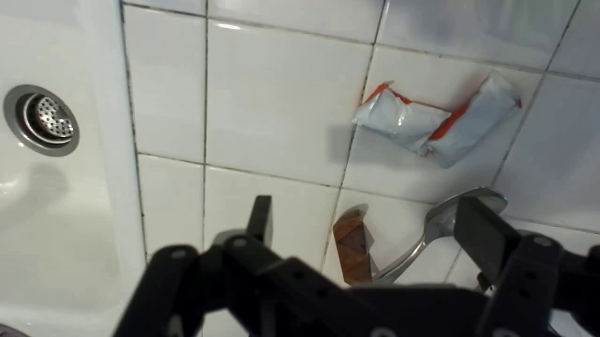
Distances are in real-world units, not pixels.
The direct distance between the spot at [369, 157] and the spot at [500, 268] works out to 14.4 cm.
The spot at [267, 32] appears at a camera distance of 22.8 cm.
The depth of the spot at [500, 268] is 12.6 cm.
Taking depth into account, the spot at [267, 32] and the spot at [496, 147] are 18.0 cm apart.
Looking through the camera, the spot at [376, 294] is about 9.2 cm away.
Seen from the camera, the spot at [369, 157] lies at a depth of 26.1 cm.
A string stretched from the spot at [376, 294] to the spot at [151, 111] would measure 23.0 cm.
